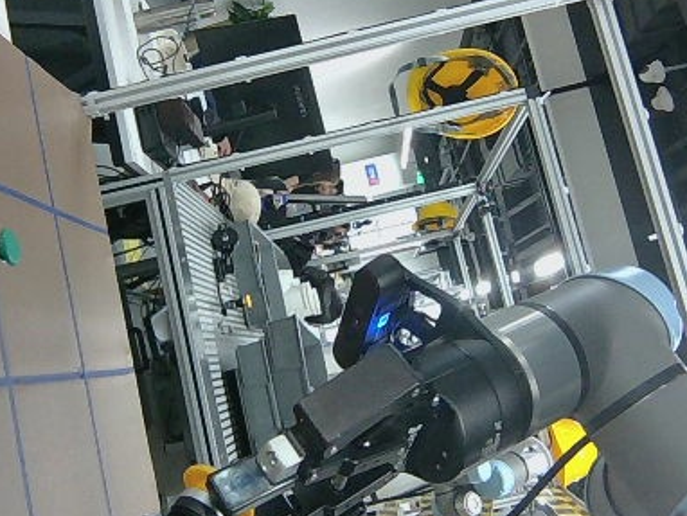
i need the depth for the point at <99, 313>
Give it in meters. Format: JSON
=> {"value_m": 1.289}
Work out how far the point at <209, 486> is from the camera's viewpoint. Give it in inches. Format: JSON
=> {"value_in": 16.3}
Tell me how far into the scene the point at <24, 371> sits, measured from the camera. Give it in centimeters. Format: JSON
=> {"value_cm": 97.5}
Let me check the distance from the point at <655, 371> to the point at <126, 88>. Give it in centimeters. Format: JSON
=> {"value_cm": 112.1}
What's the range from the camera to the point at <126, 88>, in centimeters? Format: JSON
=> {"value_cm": 141.2}
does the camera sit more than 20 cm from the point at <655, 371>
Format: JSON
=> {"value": true}
